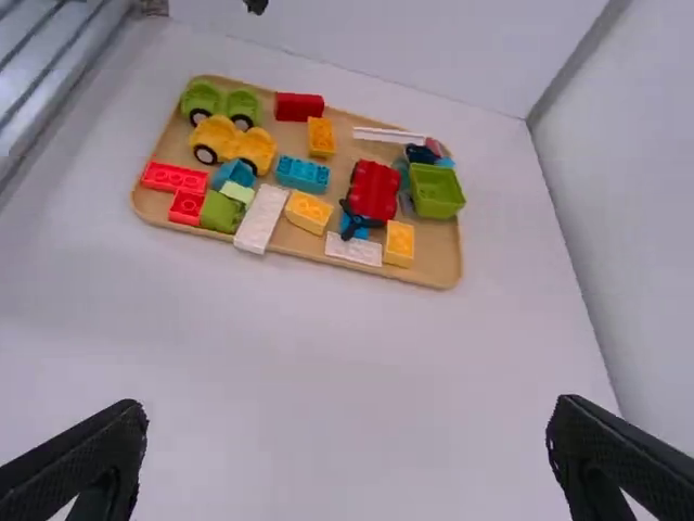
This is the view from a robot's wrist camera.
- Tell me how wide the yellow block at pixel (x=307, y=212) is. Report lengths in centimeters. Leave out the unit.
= 5.0
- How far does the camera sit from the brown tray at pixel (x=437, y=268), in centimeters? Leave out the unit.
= 50.8
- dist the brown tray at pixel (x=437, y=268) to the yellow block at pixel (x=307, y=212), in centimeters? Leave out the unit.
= 16.8
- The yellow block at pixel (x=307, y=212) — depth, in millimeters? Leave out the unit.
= 479
